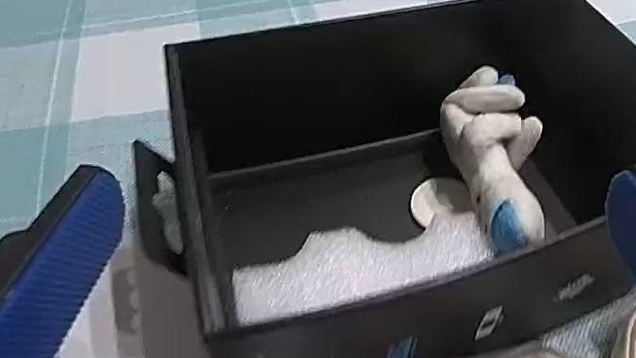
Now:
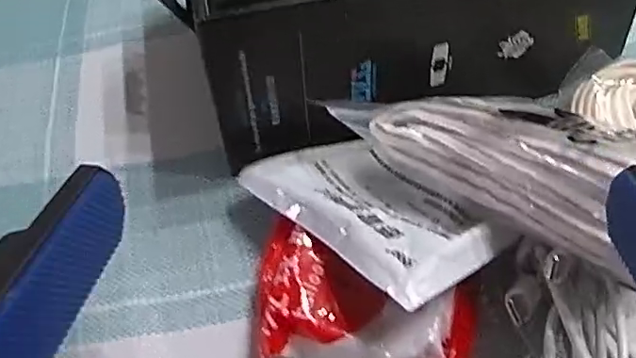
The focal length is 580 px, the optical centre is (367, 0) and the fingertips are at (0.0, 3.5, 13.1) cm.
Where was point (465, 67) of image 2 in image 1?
[516, 312]
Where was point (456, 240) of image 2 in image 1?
out of view
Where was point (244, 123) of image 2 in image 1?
out of view
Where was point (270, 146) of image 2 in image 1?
out of view
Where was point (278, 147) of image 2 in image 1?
out of view
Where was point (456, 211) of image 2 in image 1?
out of view
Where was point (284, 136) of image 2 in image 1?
out of view
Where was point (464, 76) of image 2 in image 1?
[514, 319]
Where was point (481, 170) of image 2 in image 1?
out of view
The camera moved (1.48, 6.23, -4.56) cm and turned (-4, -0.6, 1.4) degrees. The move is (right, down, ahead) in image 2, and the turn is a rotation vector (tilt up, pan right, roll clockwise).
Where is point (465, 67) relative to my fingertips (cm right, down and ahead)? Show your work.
Match in image 1: (516, 312)
Lens distortion: too large to triangulate
Depth ≈ 21.0 cm
Right of the camera = (x - centre x) · depth / focal length = (465 - 367) · 21.0 / 580 = 3.5 cm
Down from the camera = (y - centre y) · depth / focal length = (67 - 0) · 21.0 / 580 = 2.4 cm
From the fingertips = (right, down, depth) - fingertips = (3.5, 2.4, 21.0) - (0.0, 3.5, 13.1) = (3.5, -1.1, 7.9) cm
Would closing now pinch that exact spot? no
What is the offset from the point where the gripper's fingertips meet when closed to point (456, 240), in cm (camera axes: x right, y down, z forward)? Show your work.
Match in image 1: out of view, so can't triangulate
Depth ≈ 14.3 cm
Right of the camera ≈ 2.4 cm
Down from the camera ≈ 6.4 cm
From the fingertips = (right, down, depth) - fingertips = (2.4, 6.4, 14.3) - (0.0, 3.5, 13.1) = (2.4, 2.9, 1.2) cm
Would closing now pinch that exact spot? no
